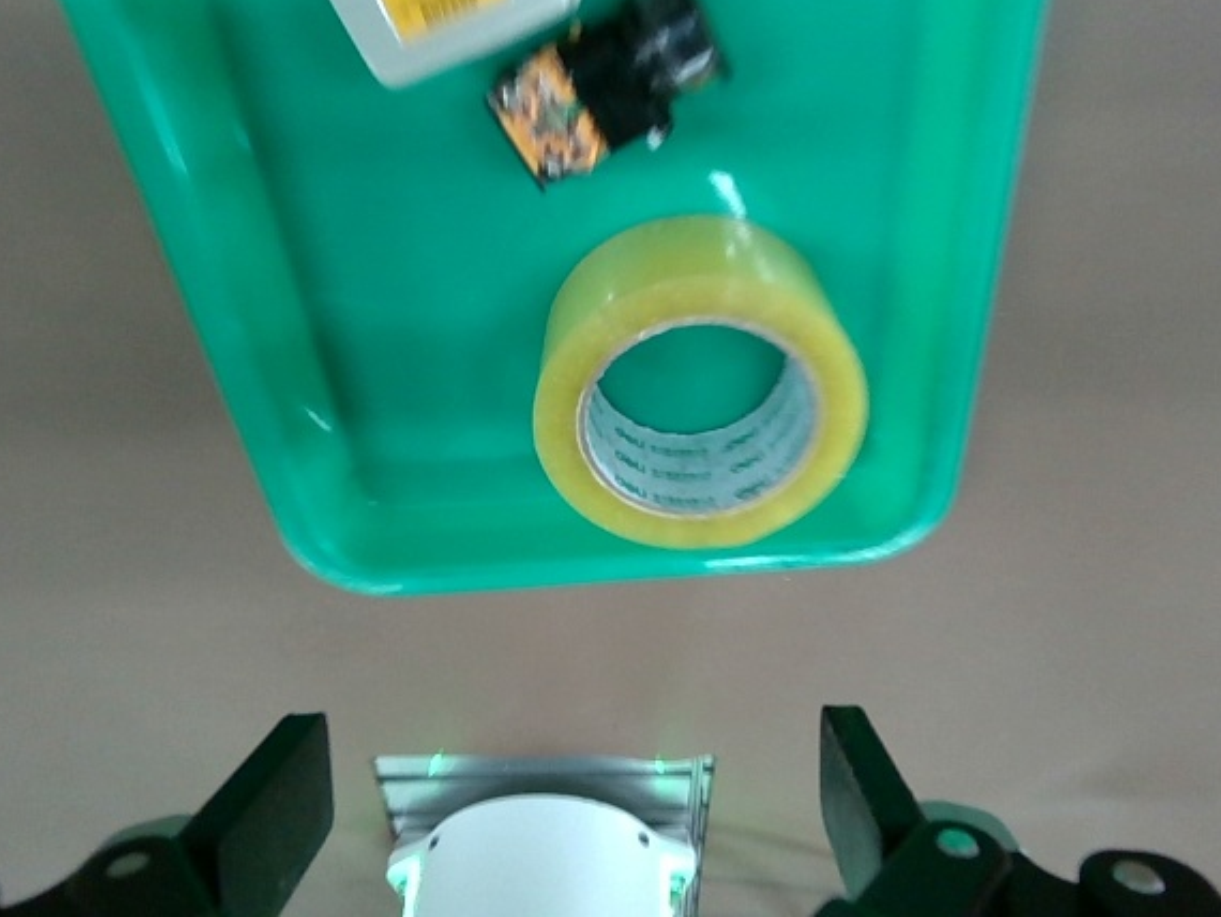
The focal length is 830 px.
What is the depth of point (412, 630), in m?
0.40
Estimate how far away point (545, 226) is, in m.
0.29
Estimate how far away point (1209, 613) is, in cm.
40.9
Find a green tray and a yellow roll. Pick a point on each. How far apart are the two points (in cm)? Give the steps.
Green tray: at (371, 258), depth ~ 29.0 cm
Yellow roll: at (707, 489), depth ~ 31.0 cm
Difference across the image ~ 14.5 cm
Depth difference = 31.0 - 29.0 = 2.0 cm
Straight-line distance = sqrt(difference across the image**2 + depth difference**2) = sqrt(14.5**2 + 2.0**2) = 14.6 cm
